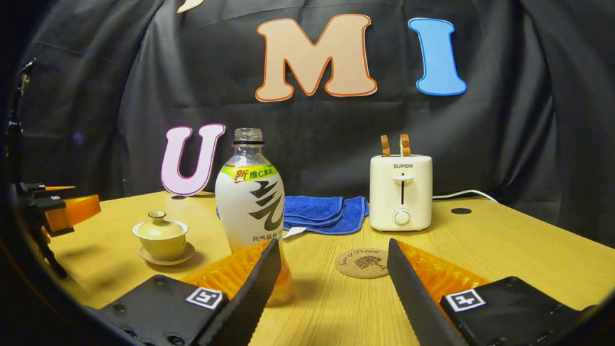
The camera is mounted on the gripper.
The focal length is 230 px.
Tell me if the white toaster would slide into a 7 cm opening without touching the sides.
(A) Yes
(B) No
B
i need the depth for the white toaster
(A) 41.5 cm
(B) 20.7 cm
A
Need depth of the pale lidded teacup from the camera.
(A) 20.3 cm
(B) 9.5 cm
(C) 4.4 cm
A
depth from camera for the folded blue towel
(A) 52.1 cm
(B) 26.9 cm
A
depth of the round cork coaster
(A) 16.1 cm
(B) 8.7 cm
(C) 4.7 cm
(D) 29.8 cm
D
